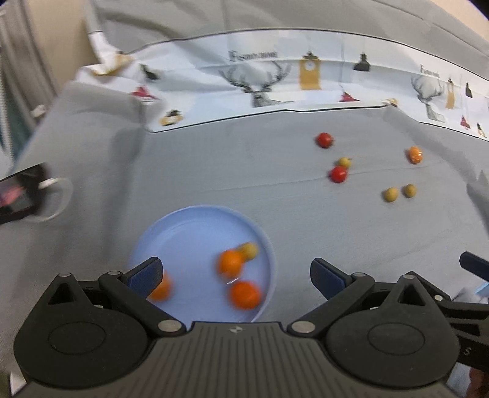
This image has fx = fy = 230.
Suppose a lens blur is added that grows stronger with distance from the camera. Which of the bright orange round fruit at (245, 294) or the red tomato at (338, 174) would be less blurred?
the bright orange round fruit

From the camera's spot, on which side of the red tomato at (338, 174) should I tell someone to look for the bright orange round fruit at (245, 294), right or left?
left

With pixel x increasing to the right, is the image centre's x minus the red tomato at (338, 174)'s x-coordinate negative or positive?
negative

